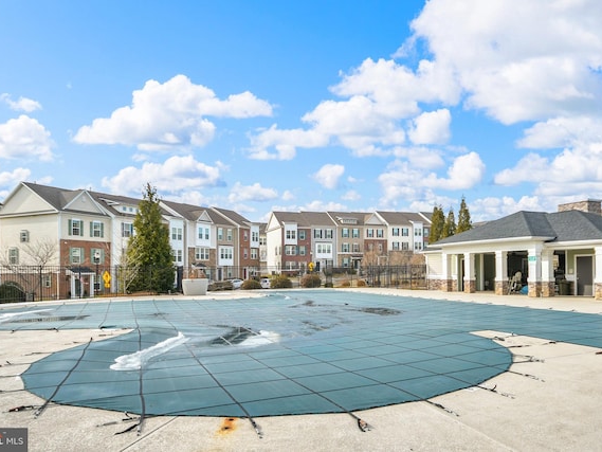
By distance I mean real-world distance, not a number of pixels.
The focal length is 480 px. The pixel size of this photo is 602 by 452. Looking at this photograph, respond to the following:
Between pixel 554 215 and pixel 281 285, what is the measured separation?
61.9 feet

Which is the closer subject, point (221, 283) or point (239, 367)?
point (239, 367)

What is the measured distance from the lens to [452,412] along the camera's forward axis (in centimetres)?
584

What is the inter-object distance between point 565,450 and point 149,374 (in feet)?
18.9

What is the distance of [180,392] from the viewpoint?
6.55m

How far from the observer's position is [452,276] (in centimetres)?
2977

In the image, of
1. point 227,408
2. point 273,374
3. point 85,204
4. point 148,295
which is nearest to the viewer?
point 227,408

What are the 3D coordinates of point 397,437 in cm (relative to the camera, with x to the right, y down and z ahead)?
(100, 220, 504)

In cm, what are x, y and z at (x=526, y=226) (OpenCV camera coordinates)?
(1192, 1, 2573)

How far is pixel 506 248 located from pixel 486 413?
865 inches

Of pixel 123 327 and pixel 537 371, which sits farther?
pixel 123 327

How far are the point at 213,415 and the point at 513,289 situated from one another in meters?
25.5

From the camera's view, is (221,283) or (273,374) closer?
(273,374)

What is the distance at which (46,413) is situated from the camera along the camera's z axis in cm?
564

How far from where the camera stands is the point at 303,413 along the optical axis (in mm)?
5712

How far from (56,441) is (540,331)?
11206mm

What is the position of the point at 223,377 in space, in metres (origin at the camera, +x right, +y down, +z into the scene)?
(-1.19, 2.34, 7.43)

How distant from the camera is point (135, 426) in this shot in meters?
5.22

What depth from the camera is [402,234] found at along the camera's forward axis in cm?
7213

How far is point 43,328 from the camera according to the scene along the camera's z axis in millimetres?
12972

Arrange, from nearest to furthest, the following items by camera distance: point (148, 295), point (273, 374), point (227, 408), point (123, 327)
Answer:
point (227, 408)
point (273, 374)
point (123, 327)
point (148, 295)

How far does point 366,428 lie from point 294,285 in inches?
1637

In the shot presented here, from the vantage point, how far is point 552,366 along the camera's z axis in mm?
8330
